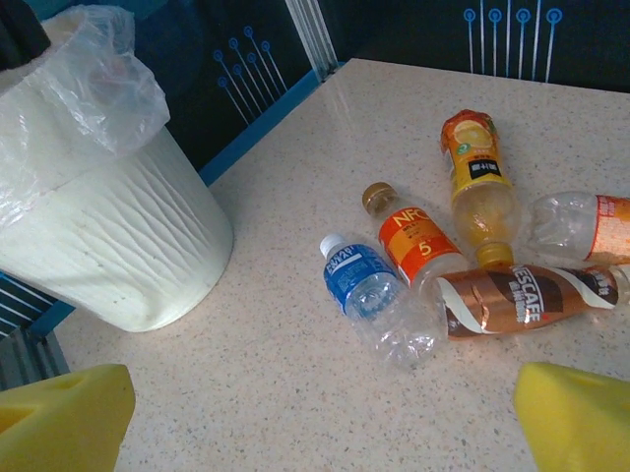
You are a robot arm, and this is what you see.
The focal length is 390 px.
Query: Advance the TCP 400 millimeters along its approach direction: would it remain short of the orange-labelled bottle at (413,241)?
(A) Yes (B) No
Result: (B)
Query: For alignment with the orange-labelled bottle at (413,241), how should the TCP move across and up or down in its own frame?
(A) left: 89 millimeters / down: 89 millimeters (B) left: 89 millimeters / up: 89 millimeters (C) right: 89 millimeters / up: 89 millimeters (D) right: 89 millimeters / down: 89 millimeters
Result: (D)
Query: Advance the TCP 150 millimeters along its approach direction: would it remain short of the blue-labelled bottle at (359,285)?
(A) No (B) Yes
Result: (B)
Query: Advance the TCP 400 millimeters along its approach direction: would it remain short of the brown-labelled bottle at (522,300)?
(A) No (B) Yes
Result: (A)
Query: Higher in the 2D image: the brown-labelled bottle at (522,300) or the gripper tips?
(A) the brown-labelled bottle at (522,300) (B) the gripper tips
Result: (A)
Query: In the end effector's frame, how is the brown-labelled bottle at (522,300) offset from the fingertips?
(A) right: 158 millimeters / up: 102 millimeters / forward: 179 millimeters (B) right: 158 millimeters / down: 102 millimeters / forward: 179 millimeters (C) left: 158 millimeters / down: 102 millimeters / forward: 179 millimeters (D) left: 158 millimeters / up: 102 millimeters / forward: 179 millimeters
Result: (B)
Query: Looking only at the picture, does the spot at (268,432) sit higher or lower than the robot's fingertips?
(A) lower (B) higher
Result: (A)
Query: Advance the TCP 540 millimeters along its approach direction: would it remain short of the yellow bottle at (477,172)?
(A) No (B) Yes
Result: (A)
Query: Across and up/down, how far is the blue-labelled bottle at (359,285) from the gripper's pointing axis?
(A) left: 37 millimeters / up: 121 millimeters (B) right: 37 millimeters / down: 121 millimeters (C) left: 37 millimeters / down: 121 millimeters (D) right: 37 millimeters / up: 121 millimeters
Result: (B)
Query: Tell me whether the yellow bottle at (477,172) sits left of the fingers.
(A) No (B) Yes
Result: (A)
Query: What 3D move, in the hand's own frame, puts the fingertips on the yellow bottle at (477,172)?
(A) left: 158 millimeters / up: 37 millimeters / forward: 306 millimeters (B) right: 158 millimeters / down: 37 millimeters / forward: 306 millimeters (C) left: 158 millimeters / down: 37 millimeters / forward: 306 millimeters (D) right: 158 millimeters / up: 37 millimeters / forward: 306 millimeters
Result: (B)
